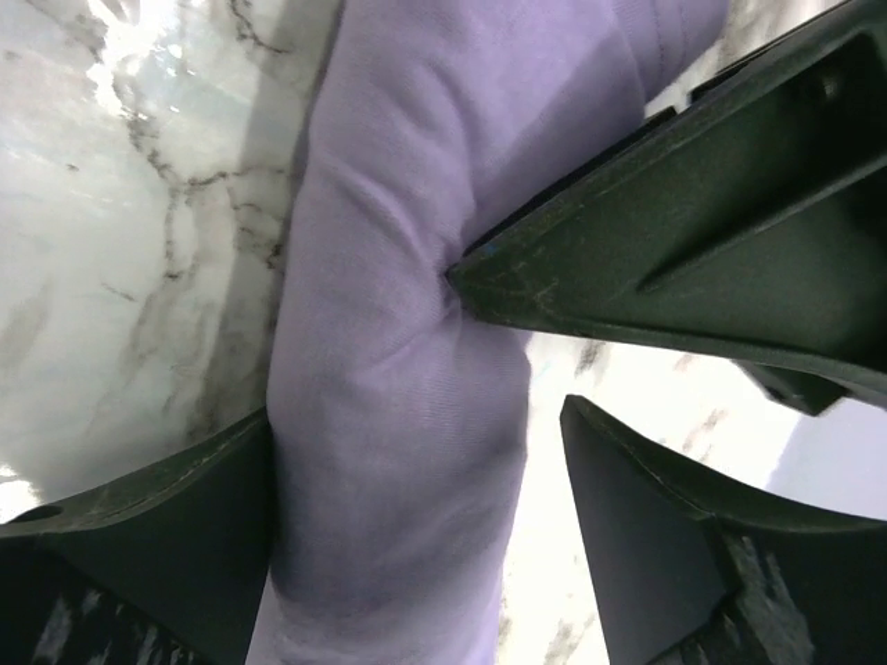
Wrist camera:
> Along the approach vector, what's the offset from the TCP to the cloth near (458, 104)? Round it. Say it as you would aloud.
two centimetres
